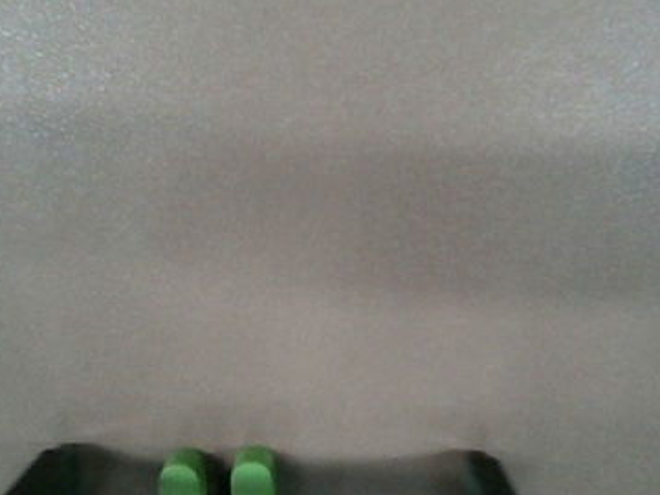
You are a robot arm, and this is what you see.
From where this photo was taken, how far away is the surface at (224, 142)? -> ~14 cm
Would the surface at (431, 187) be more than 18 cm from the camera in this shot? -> no
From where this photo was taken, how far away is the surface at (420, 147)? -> ~14 cm
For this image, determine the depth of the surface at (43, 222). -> ~14 cm
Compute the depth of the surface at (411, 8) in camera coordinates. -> ~13 cm
